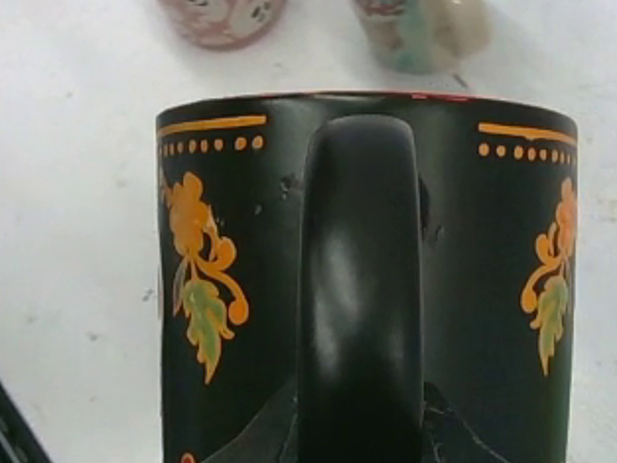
For the surface at (42, 296) and the surface at (196, 125), how much farther from the camera is the first?
[A] 35 cm
[B] 8 cm
[C] 16 cm

[A] 35 cm

For the surface at (168, 6) and the surface at (541, 432), how much farther from the camera is the first?
[A] 35 cm
[B] 58 cm

[A] 35 cm

For the surface at (4, 56) and the black mug at (225, 284), how much farther from the camera is the first?
[A] 25 cm
[B] 44 cm

[B] 44 cm

For the surface at (430, 349) and the surface at (375, 400), how much farther from the camera is the first?
[A] 5 cm
[B] 2 cm
[C] 1 cm
[D] 10 cm

[A] 5 cm

Roughly how far is the black mug at (225, 284) from the surface at (430, 349) in the actual scene?
[A] 4 cm
[B] 7 cm

[A] 4 cm

Measure the straight-line distance from the surface at (168, 6) to the surface at (4, 56).
[A] 26 cm
[B] 16 cm

[B] 16 cm

